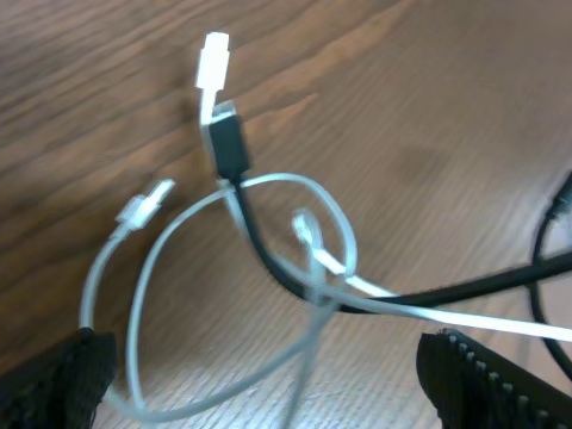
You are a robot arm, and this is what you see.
[INFO] closer: point (x=347, y=110) or point (x=204, y=246): Point (x=204, y=246)
[INFO] closer: point (x=175, y=396) or point (x=140, y=28): Point (x=175, y=396)
[INFO] closer: point (x=194, y=109) or point (x=505, y=324): Point (x=194, y=109)
[INFO] lens-to-point (x=395, y=222) distance: 0.228 m
